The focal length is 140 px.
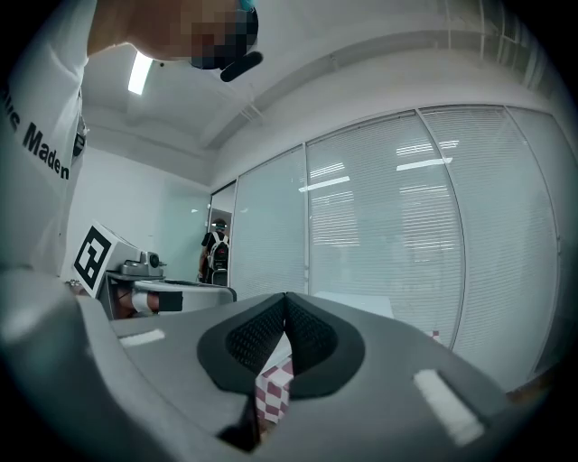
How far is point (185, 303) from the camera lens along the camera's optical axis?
92 millimetres

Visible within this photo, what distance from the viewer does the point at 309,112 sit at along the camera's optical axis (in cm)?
141.6

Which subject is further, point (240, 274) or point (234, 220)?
point (234, 220)

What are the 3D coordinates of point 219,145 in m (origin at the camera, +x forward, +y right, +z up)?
(2.701, -1.613, 1.918)

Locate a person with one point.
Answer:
(216, 254)

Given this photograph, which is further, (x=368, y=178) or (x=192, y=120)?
(x=192, y=120)

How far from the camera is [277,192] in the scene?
1.494m

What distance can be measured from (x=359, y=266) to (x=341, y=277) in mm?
159

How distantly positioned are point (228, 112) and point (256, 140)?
0.795 meters

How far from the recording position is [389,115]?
87.0cm

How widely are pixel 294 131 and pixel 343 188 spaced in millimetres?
1046

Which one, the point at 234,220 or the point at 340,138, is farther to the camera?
the point at 234,220

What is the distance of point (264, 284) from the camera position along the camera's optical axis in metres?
1.408

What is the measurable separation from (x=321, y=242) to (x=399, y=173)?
0.823 metres

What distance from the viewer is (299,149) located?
4.627 feet

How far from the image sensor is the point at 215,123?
6.597 feet

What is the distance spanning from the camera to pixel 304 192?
1.284 m

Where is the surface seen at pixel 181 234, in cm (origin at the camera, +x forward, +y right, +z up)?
(207.4, -191.6, -11.3)
